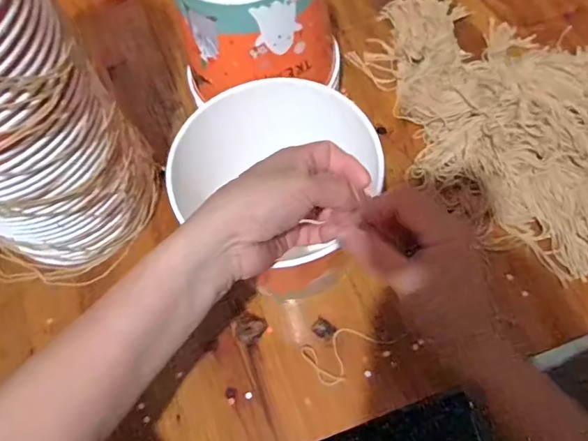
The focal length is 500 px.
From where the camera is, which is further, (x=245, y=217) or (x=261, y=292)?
(x=261, y=292)

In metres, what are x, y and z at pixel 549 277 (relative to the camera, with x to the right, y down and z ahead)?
(0.232, 0.052, 0.457)

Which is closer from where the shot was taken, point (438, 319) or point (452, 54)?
point (438, 319)

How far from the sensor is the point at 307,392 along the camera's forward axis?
432 mm

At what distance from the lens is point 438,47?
55.7 cm

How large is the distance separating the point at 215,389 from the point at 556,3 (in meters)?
0.581

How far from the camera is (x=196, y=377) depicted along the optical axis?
44.7 cm

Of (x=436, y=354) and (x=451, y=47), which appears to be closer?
(x=436, y=354)

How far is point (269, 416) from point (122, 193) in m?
0.241

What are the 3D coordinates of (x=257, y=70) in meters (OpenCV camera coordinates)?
(-0.033, -0.134, 0.448)

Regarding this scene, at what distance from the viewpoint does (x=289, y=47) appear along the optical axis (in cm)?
44.6

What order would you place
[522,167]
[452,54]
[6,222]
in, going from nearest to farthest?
[6,222]
[522,167]
[452,54]

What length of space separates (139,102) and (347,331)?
0.342 metres

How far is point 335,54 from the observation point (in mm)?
537

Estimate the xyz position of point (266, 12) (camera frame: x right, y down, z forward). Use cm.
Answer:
(-2.3, -17.0, 41.0)

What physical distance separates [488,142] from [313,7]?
8.22 inches

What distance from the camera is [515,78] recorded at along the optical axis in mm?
522

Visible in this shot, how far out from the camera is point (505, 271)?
46.7 centimetres

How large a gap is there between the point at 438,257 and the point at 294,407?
0.190 m

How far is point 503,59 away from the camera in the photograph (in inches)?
21.60

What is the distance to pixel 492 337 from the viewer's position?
0.455m

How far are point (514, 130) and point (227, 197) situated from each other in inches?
12.66

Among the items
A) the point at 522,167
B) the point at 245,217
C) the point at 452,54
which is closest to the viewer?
the point at 245,217
